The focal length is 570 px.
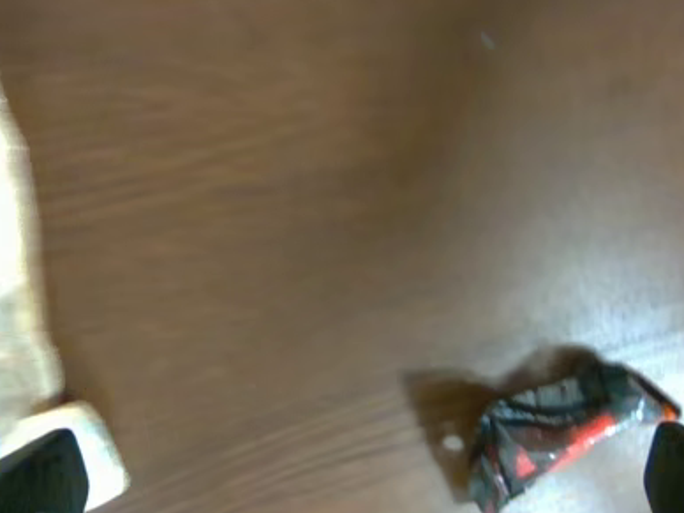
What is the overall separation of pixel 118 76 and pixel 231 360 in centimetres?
14.3

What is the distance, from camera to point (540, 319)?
32.8 cm

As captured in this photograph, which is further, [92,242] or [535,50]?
[535,50]

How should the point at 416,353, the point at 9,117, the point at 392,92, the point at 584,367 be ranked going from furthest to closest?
the point at 584,367
the point at 416,353
the point at 392,92
the point at 9,117

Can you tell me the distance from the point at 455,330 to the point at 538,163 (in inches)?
4.09

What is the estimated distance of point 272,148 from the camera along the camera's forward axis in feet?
0.917

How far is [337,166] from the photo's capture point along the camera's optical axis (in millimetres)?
288

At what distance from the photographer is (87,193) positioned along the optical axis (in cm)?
26.5

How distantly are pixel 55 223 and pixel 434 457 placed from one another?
0.762 feet

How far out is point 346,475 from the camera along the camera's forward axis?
0.315 metres

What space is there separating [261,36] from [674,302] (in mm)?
290

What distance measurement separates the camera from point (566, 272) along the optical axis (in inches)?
12.87

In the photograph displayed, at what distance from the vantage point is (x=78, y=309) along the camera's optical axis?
10.68 inches

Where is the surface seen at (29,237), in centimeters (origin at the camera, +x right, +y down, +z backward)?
(-13.9, -0.9, -26.2)

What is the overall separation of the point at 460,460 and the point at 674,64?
0.263 metres

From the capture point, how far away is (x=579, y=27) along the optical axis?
0.306 m

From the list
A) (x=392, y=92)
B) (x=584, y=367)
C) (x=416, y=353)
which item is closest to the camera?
(x=392, y=92)

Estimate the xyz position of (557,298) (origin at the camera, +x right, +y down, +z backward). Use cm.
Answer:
(12.6, 2.5, -32.8)

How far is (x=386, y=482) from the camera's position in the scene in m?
0.321

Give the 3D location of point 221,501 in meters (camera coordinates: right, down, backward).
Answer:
(-0.063, 0.128, -0.301)

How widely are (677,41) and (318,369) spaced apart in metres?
0.278

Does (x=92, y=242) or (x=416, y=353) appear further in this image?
(x=416, y=353)

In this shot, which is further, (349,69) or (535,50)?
(535,50)
